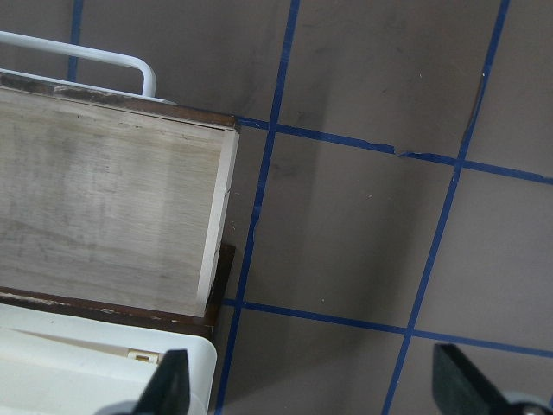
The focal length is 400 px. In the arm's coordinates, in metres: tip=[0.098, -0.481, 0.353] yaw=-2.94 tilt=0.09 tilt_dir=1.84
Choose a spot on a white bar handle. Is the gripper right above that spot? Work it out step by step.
White bar handle: pixel (9, 38)
Where the gripper would land: (286, 204)
Offset right in the picture ≈ -0.229 m
Offset up in the picture ≈ 0.169 m
Picture right, in the arm's axes = (cos(yaw), sin(yaw)) = (cos(-2.94), sin(-2.94)) = (-0.980, -0.200)
Picture up, in the arm's axes = (-sin(yaw), cos(yaw)) = (0.200, -0.980)
Move = offset right · picture right + offset up · picture up = -0.229 · (-0.980, -0.200) + 0.169 · (0.200, -0.980) = (0.258, -0.120) m
New position = tip + move = (0.098, -0.481) + (0.258, -0.120) = (0.356, -0.601) m
Distance to move = √(0.258² + (-0.120)²) = 0.285 m
Lined up (within 0.02 m)? 0.285 ≥ 0.02, so no
